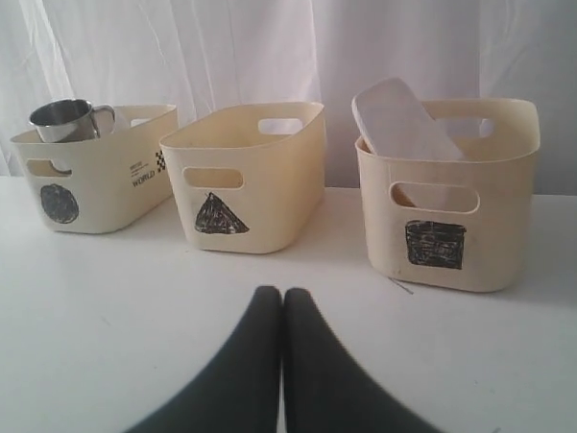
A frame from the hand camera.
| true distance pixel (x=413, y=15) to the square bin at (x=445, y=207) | 34.6 cm. |
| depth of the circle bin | 65.7 cm. |
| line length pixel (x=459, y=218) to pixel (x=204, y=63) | 58.5 cm. |
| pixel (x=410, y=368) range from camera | 39.9 cm. |
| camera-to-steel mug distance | 67.8 cm. |
